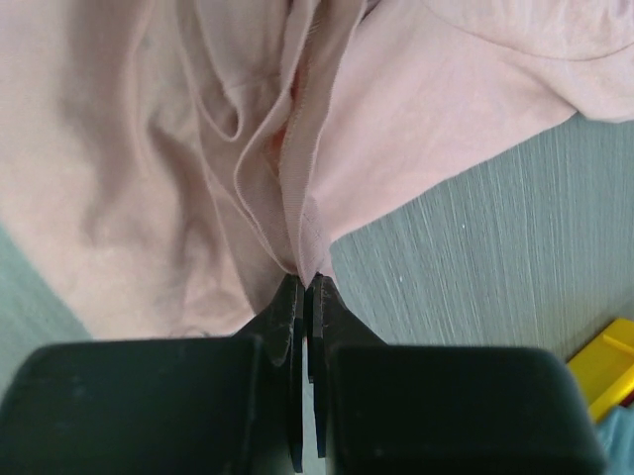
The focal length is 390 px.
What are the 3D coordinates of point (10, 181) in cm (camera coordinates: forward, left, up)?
(15.0, 12.1, 2.2)

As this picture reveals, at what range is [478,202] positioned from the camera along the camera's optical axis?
0.292 m

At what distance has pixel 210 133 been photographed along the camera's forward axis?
0.561 feet

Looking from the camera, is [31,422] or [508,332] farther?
[508,332]

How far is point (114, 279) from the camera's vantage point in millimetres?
178

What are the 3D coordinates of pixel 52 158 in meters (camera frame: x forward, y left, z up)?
(0.154, 0.106, 0.031)

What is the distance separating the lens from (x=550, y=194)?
330 mm

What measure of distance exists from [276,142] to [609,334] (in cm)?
47.9

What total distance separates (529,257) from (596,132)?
0.404 feet

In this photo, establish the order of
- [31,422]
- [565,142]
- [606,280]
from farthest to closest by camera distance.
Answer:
[606,280], [565,142], [31,422]

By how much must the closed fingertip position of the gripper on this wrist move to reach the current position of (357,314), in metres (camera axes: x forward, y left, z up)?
(0.119, -0.029, -0.035)

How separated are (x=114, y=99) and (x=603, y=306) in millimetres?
520

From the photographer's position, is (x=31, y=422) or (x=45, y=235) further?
(x=45, y=235)

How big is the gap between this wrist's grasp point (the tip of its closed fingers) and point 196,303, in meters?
0.081

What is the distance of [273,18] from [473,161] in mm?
167

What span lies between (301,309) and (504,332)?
320 millimetres

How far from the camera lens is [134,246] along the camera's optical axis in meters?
0.177

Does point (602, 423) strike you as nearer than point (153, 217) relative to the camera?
No

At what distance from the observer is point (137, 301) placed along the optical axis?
0.187 m

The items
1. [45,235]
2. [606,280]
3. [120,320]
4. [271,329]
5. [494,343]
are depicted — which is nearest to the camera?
[271,329]

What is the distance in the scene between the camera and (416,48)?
213 millimetres

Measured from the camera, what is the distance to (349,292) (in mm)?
259

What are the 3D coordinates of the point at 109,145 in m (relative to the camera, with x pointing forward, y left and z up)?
(0.163, 0.088, 0.039)

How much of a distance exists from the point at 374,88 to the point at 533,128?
0.143 meters

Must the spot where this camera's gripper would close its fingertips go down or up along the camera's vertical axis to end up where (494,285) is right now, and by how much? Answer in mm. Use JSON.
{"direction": "down", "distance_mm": 24}

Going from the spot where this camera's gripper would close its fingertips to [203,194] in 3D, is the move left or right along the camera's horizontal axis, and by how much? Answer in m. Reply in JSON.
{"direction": "left", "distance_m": 0.051}

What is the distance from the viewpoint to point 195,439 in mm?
29
